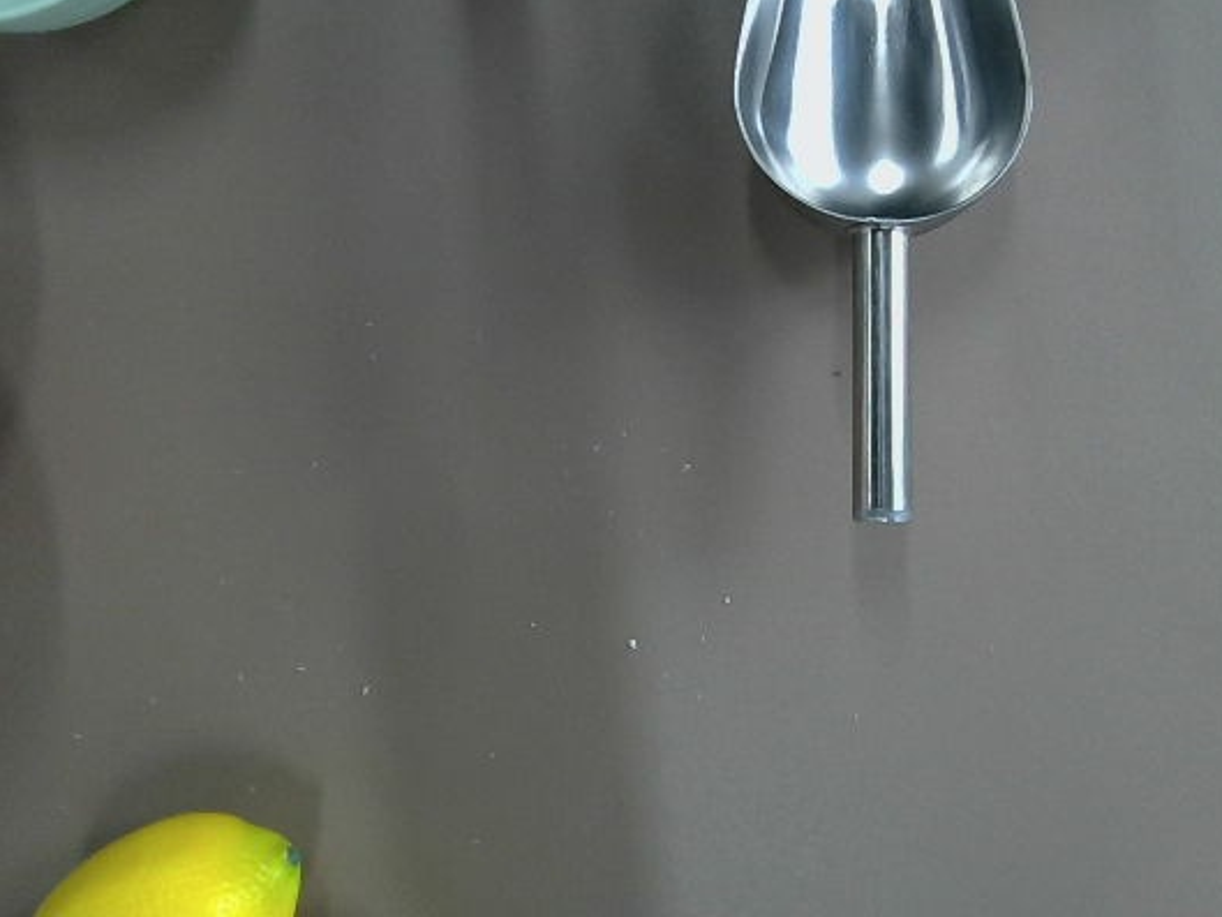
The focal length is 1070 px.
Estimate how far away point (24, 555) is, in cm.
38.5
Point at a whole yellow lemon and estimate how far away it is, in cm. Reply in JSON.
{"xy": [192, 865], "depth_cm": 33.8}
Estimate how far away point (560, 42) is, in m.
0.39
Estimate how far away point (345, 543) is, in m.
0.38
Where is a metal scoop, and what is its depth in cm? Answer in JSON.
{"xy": [881, 68], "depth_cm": 36.2}
